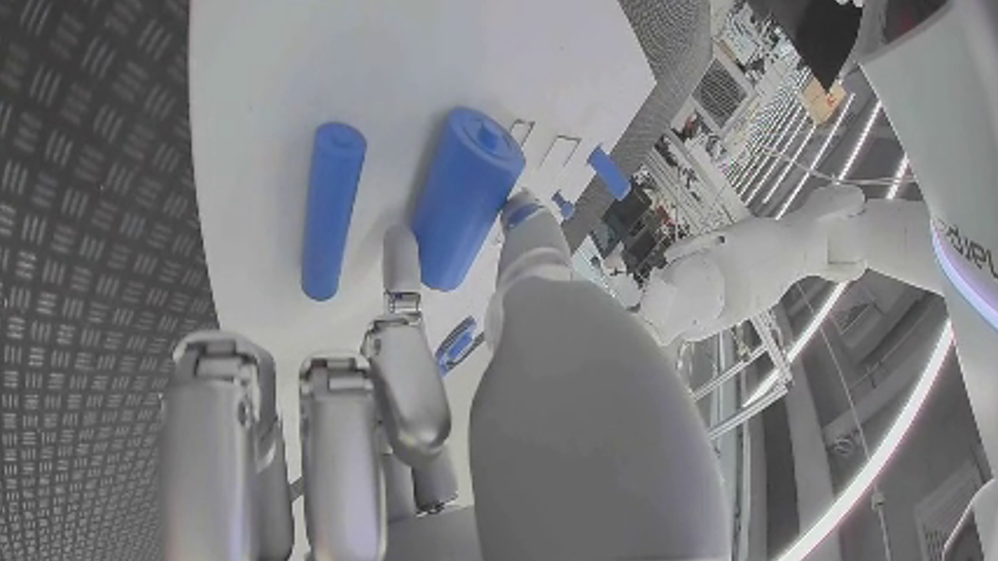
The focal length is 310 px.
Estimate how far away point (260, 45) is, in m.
0.049
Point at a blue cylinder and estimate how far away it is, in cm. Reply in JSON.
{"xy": [337, 150], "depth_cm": 7.0}
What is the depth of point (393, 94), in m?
0.084
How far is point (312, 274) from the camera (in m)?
0.093
